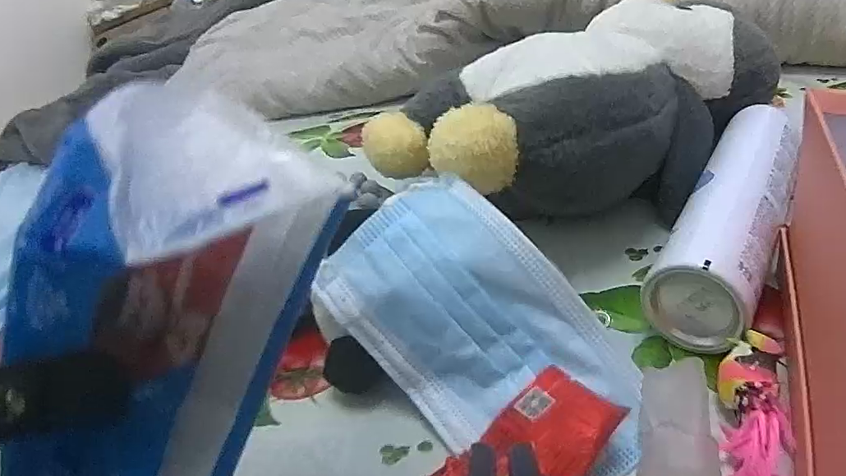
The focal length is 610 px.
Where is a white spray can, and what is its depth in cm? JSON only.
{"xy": [701, 290], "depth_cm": 28.7}
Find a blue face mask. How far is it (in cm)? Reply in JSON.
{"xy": [437, 283], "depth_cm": 28.9}
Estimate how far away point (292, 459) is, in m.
0.294
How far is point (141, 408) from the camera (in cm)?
14.4
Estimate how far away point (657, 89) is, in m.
0.345
